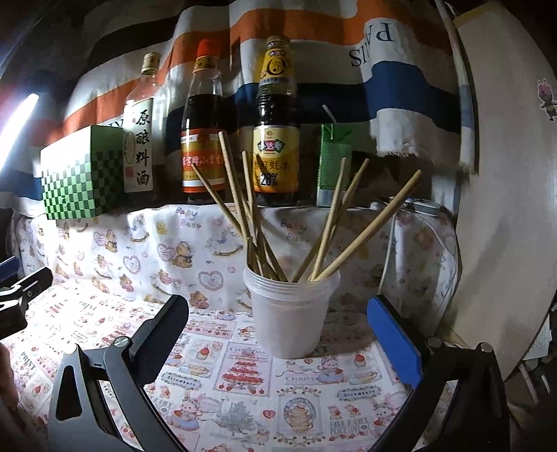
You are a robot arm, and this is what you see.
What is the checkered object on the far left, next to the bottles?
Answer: A green and white checkered box.
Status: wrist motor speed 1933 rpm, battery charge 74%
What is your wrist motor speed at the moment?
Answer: My wrist motor speed is 1933 rpm.
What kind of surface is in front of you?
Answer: It is a surface covered with a light cloth printed with small cartoon-like pictures.
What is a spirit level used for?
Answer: A spirit level is used to check whether a surface is perfectly horizontal or vertical.
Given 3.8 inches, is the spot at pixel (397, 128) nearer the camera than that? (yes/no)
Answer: No.
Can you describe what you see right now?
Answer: I see a white plastic tub holding several wooden sticks on a printed cloth, with three large bottles and a checkered box on a raised ledge behind it, and black gripper fingers at the edges.
